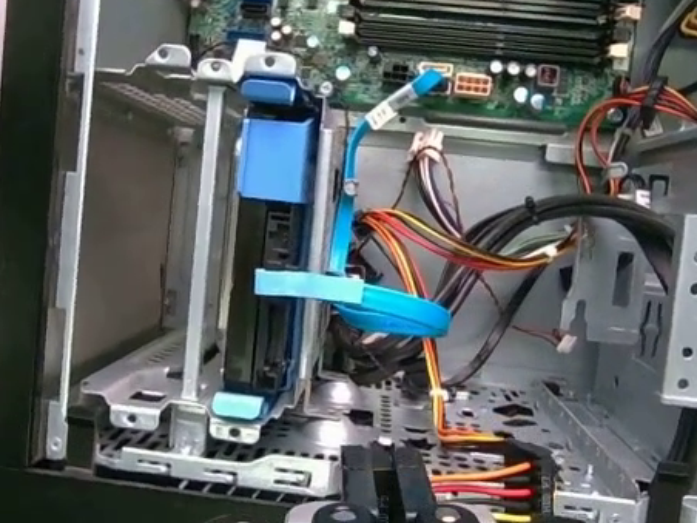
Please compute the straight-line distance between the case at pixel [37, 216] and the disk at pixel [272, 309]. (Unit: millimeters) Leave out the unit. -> 80
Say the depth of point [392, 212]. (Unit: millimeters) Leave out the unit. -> 299
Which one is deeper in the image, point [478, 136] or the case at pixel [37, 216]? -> point [478, 136]
